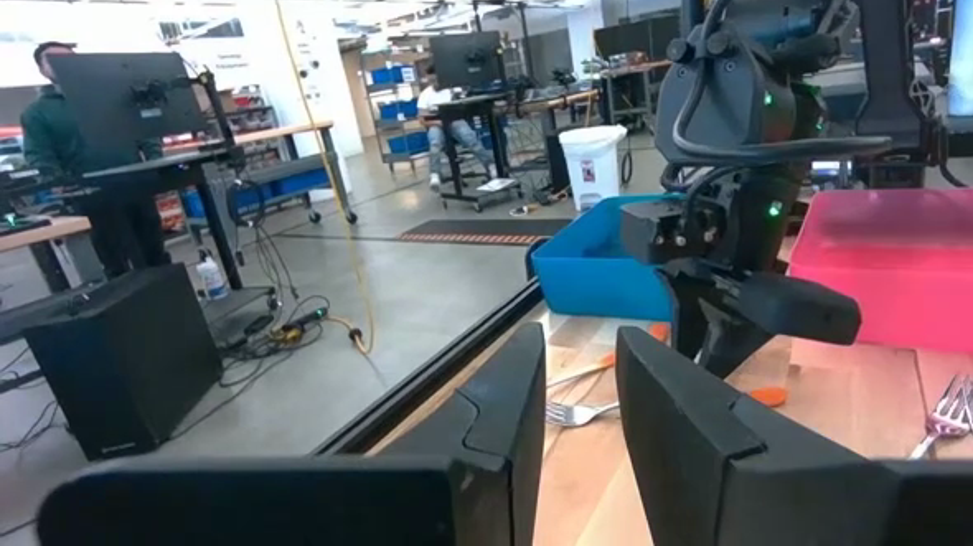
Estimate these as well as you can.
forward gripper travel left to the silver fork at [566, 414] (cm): 25
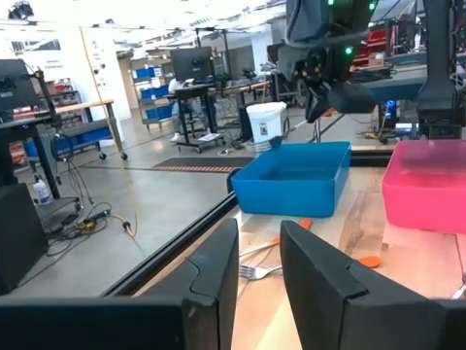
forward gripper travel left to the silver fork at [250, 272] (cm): 25
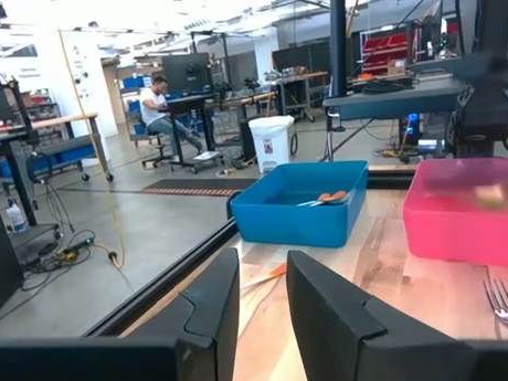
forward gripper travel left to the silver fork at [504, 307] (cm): 20
